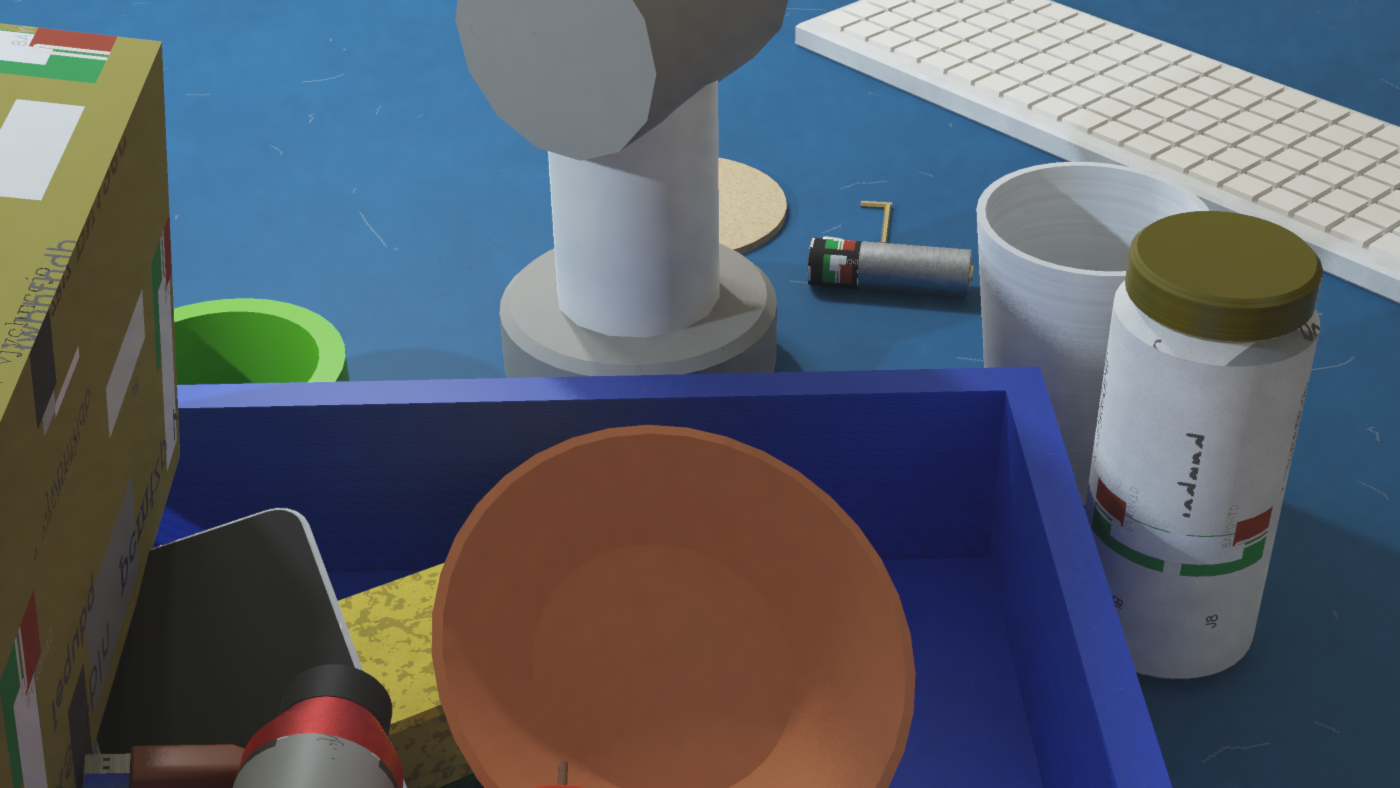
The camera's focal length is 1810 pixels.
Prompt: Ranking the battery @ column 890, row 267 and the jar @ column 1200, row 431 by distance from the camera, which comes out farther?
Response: The battery.

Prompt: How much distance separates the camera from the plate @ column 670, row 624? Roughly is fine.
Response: Around 21 inches.

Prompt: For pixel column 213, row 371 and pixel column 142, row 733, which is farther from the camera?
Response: Pixel column 213, row 371.

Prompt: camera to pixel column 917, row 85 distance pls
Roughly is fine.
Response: Around 38 inches.

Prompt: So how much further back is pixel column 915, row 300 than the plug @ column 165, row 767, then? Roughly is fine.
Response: Around 12 inches.

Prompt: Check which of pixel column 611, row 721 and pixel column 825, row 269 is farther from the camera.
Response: Pixel column 825, row 269.

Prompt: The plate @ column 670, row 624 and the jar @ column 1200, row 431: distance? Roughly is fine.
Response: Around 7 inches.

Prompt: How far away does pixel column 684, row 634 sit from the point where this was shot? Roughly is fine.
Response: Around 21 inches.

